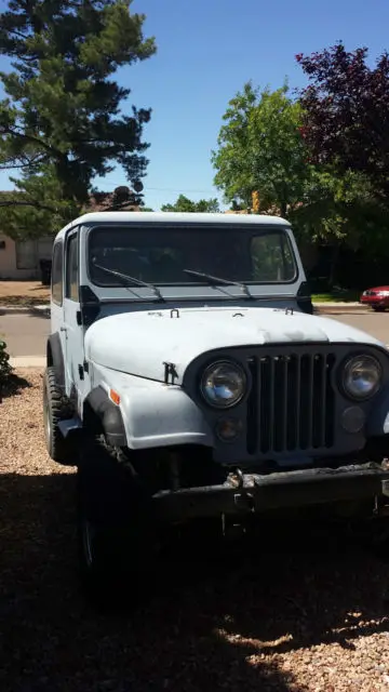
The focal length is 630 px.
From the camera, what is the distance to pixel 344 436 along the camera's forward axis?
3260 mm

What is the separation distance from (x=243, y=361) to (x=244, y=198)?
69.6ft

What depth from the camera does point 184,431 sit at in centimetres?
290

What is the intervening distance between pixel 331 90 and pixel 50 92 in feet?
27.6

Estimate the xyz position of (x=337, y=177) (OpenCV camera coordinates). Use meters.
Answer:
(4.92, -5.78, 21.66)

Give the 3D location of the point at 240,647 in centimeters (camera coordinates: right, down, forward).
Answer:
(21, 141, 294)

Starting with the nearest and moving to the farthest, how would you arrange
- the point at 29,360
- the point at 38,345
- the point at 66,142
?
the point at 29,360, the point at 38,345, the point at 66,142

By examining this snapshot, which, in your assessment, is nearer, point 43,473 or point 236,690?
point 236,690

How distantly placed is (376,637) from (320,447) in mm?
925

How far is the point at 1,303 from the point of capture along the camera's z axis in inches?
877

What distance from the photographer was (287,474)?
9.61 feet

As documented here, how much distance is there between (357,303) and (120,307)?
20.5 meters

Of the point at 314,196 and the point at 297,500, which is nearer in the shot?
the point at 297,500

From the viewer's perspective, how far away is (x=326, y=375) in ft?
10.4

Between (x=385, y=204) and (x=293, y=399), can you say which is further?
(x=385, y=204)

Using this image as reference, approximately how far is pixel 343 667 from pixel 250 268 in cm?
265

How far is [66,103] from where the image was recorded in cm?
1862

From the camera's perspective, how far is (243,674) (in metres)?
2.75

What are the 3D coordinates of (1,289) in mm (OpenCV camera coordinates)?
(-8238, -2423, 26906)

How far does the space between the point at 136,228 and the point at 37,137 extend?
17655 millimetres

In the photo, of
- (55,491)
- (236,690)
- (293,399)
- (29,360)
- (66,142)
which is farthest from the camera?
(66,142)

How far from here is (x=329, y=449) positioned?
3.26 m

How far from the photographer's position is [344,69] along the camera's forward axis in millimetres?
14148
